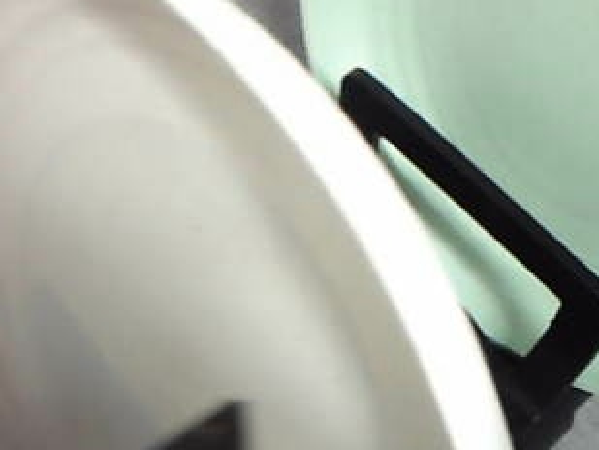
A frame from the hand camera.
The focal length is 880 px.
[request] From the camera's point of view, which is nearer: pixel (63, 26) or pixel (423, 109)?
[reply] Pixel (63, 26)
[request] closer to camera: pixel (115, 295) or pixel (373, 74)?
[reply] Pixel (115, 295)
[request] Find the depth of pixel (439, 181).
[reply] 25.4cm
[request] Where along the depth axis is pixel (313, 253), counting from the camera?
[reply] 15.6cm
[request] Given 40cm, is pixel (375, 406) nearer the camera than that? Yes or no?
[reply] Yes
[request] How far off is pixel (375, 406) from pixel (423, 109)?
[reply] 15.1cm
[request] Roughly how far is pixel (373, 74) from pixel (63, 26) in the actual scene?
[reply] 11.3cm
